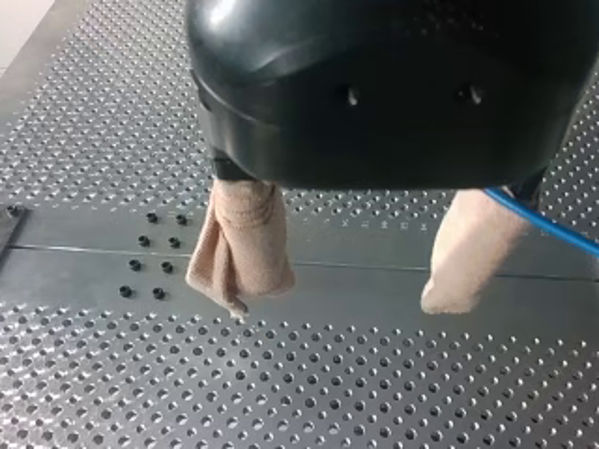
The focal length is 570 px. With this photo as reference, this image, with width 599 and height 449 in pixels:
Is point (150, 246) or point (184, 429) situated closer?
point (184, 429)

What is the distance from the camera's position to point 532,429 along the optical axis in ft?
1.44

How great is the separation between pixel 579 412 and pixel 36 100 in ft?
2.27

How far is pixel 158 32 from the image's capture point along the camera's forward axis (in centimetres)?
82.6

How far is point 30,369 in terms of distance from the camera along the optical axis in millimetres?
490

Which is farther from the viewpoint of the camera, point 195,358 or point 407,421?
point 195,358

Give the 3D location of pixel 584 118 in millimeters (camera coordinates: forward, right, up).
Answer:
(681, 347, 129)

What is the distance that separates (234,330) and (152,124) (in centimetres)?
30.9

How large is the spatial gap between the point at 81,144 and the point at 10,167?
0.256 feet

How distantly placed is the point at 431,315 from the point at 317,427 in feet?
0.48

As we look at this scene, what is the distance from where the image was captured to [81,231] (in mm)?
589

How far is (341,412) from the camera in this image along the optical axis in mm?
454

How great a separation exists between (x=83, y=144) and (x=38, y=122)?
2.99 inches

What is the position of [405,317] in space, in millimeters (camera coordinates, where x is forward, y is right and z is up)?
(510, 96, -84)

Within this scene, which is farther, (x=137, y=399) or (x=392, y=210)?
(x=392, y=210)

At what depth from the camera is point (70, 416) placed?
46.1 centimetres

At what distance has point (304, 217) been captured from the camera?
59.2cm

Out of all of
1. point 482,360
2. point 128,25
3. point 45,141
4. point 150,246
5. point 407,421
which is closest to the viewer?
point 407,421

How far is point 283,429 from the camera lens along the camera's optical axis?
44.7cm

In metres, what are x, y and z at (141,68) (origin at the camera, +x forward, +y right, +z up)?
(0.772, -0.208, 0.206)

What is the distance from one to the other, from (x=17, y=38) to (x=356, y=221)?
1.59 meters

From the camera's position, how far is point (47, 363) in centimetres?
49.3

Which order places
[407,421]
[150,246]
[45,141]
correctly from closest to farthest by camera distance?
[407,421], [150,246], [45,141]
